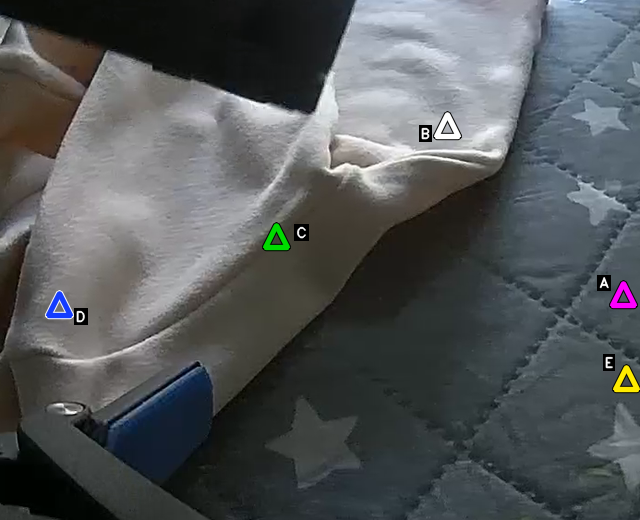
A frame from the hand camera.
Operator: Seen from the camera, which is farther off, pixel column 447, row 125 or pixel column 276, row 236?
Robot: pixel column 447, row 125
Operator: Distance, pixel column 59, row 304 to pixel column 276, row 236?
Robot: 2.6 inches
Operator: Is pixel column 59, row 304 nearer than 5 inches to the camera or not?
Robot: no
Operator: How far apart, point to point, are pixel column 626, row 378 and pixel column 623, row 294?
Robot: 1.2 inches
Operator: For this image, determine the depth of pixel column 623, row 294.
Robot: 8.1 inches
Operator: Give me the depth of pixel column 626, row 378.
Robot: 7.4 inches
